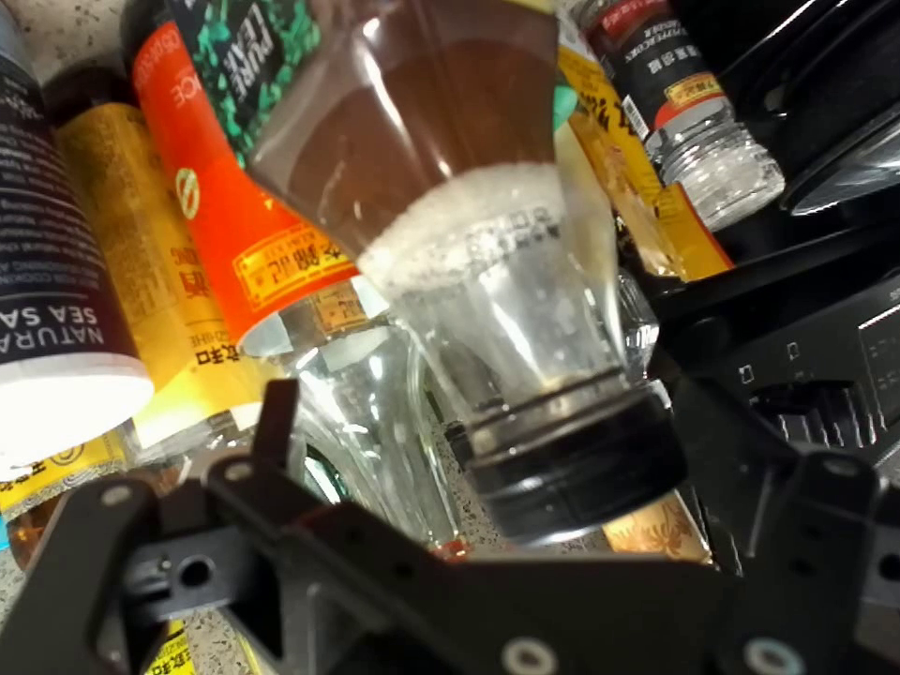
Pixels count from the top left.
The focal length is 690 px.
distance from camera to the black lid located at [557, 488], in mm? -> 121mm
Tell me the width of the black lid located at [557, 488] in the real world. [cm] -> 1.7cm
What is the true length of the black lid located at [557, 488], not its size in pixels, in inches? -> 1.5in
